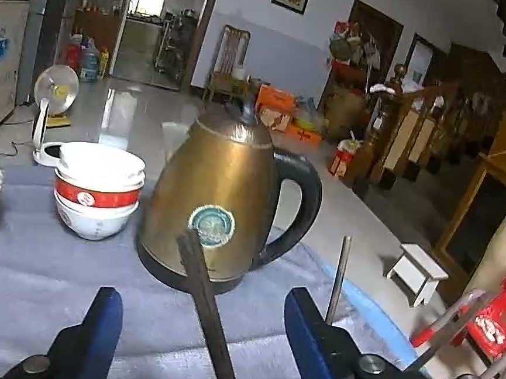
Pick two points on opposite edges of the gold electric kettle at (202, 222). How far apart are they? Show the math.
Physical size ≈ 22.3 cm
Edges: (150, 273), (280, 149)
Size in pixels = √((280 − 150)² + (273 − 149)²) = 180 px
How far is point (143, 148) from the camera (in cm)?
255.8
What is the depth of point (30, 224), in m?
0.464
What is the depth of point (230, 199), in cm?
40.1
